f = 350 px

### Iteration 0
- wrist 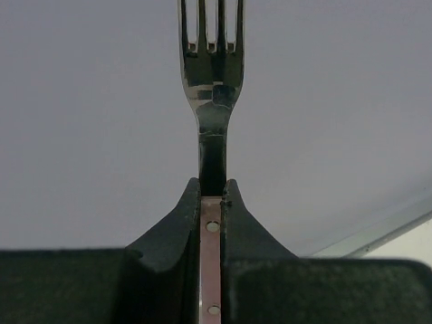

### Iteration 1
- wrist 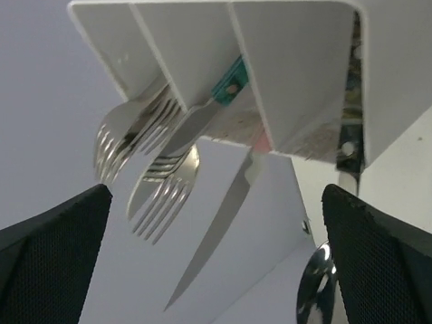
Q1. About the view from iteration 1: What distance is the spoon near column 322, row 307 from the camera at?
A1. 17.7 centimetres.

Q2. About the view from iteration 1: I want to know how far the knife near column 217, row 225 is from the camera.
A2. 21.7 centimetres.

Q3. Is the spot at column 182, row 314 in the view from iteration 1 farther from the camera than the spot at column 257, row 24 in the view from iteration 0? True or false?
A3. True.

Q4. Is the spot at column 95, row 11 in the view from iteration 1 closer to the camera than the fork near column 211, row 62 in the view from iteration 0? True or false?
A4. False.

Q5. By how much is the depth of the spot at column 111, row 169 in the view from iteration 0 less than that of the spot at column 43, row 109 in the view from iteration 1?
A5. 4.8 centimetres.

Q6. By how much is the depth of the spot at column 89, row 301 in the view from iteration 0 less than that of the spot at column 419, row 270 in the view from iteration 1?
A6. 2.6 centimetres.

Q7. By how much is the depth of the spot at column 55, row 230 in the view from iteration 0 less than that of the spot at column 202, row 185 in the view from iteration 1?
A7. 19.3 centimetres.

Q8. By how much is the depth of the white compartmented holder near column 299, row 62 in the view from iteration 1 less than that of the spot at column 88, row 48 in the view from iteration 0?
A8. 2.8 centimetres.

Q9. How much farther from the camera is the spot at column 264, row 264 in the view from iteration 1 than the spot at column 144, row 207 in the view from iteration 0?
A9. 35.4 centimetres.

